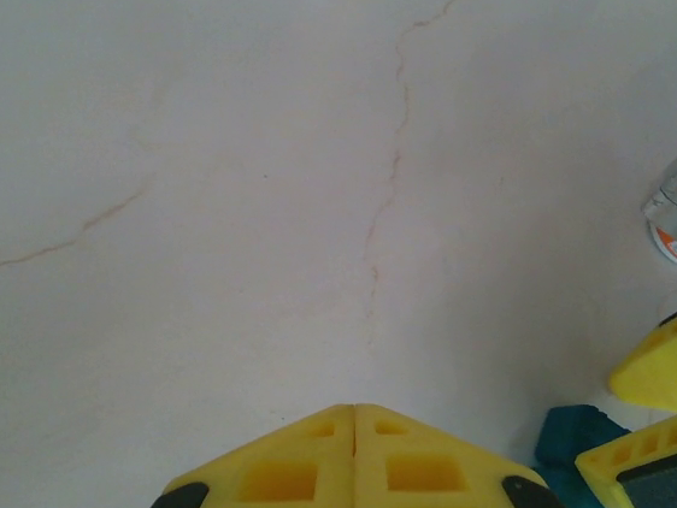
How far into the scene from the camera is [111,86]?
0.212 m

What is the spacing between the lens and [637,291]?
0.255 meters

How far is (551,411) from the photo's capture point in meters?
0.212

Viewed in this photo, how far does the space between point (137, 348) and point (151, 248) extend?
0.132 feet

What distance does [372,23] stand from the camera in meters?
0.268

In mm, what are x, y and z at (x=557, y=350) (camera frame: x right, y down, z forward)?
(107, 47, 228)

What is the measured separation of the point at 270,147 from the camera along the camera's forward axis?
0.734 feet

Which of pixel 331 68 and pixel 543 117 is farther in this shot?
pixel 543 117

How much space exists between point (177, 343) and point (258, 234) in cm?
5.6

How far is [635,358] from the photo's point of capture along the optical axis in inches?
8.46

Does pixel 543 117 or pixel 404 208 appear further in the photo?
pixel 543 117

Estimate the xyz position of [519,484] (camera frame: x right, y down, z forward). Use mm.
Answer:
(24, 30, 61)

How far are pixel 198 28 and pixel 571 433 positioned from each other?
253 mm

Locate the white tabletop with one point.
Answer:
[264, 182]

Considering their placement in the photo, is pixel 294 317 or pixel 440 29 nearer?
pixel 294 317

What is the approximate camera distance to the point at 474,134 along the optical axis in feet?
0.854

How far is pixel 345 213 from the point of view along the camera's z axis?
22.3 cm

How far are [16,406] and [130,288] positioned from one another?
5.4 centimetres
